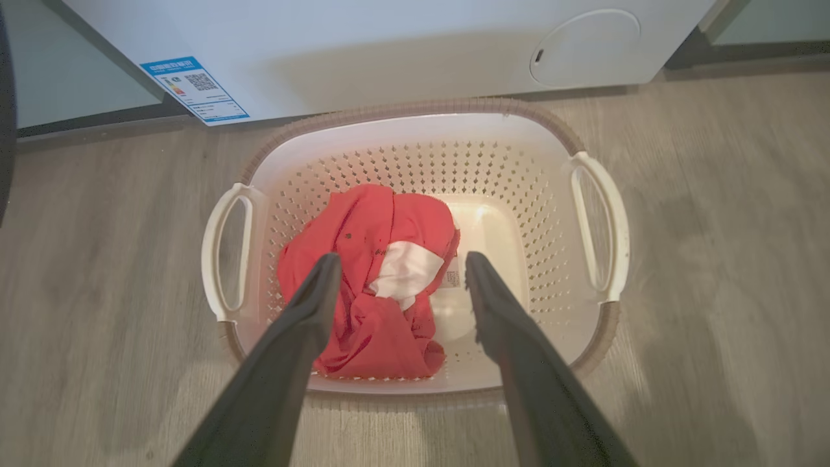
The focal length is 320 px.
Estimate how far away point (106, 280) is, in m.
0.430
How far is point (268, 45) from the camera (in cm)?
31.4
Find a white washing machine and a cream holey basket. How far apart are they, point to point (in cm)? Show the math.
White washing machine: at (255, 59), depth ~ 33.2 cm
Cream holey basket: at (482, 153), depth ~ 31.5 cm
Offset in the image plane ~ 25.7 cm
Depth offset = 33.2 - 31.5 = 1.7 cm
Distance = sqrt(offset in the image plane**2 + depth offset**2) = sqrt(25.7**2 + 1.7**2) = 25.8 cm
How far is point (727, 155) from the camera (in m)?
0.387
